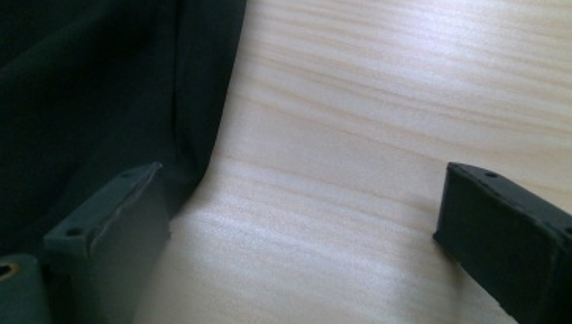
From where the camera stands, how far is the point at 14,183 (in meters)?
0.098

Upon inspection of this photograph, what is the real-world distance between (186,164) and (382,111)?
73 millimetres

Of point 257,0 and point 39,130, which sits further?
point 257,0

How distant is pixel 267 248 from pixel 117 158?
0.178 ft

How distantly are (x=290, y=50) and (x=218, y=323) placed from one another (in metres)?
0.104

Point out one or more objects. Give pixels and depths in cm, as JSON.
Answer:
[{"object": "shorts", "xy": [61, 75], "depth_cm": 11.8}]

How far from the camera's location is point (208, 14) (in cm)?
13.7

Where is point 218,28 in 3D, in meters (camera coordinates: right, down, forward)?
(-0.027, -0.054, 0.136)

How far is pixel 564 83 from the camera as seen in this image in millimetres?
135

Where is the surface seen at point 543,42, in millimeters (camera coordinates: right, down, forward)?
(108, -50, 145)

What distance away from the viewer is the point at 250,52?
0.453 ft

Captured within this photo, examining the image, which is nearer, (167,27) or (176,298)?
(176,298)

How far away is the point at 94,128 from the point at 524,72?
0.164m

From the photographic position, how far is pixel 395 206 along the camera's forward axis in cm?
10.8

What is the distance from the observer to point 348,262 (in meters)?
0.100

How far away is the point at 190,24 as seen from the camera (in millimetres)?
135

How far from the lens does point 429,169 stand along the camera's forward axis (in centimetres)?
11.5
